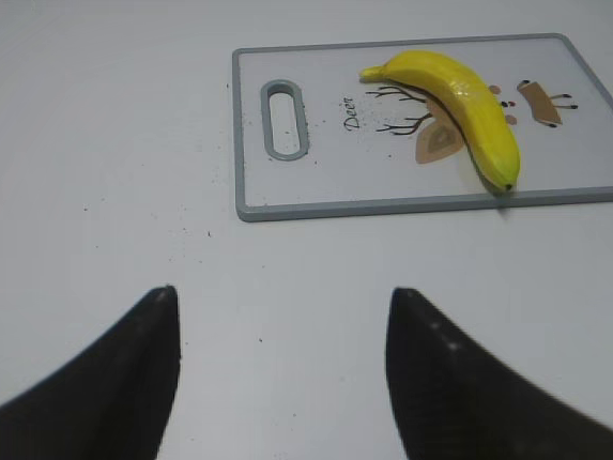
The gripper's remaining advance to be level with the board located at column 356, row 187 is 31 cm.
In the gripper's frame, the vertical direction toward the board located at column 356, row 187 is down.
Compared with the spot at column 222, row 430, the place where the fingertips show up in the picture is higher.
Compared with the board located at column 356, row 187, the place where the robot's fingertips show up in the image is lower.
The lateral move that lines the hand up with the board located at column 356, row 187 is 6 cm right.
